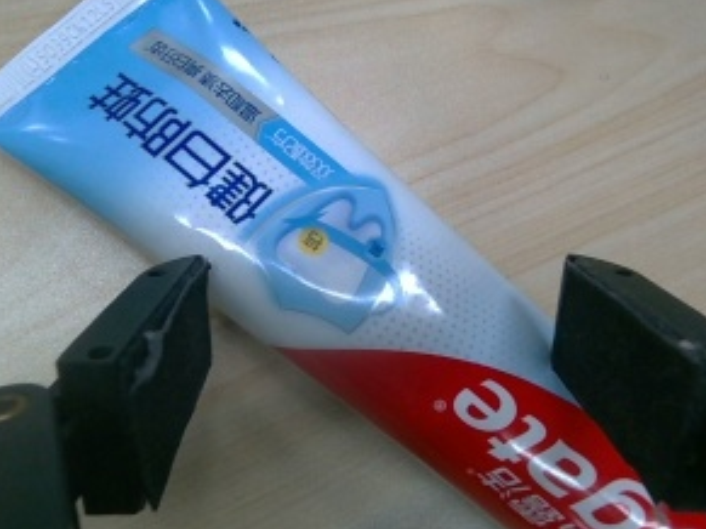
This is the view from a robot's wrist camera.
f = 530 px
Question: Identify the one closer to the camera: point [81, 438] or point [520, 469].
Answer: point [81, 438]

Question: Point [326, 428] is how far from the camera (centimeters)? Roughly is fine.
Answer: 12 cm

Question: Depth reading at point [137, 231] (centimeters)? Roughly is fine.
Answer: 11 cm

Question: If I'm looking through this camera, how far away is point [457, 486] (centimeters)? Roughly is fine.
Answer: 11 cm

Question: what depth is point [343, 433] at
Answer in centimeters. Roughly is fine.
Answer: 12 cm

Question: What is the distance between the camera and point [275, 484] (centimeters)? Roughly is fine.
Answer: 12 cm

